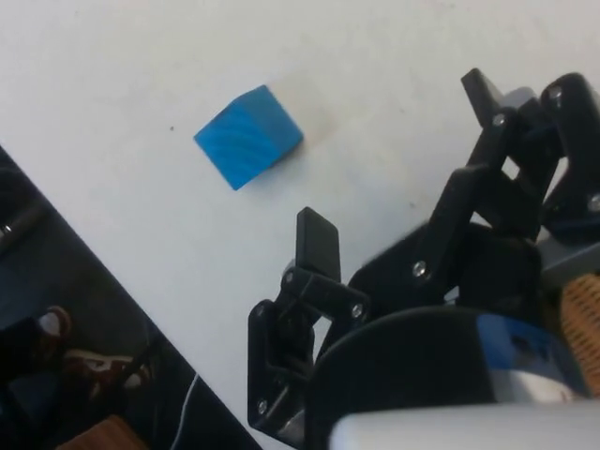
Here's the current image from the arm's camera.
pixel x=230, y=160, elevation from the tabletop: 0.051 m
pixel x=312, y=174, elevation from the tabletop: 0.000 m
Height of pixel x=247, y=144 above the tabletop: 0.051 m
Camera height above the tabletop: 0.398 m
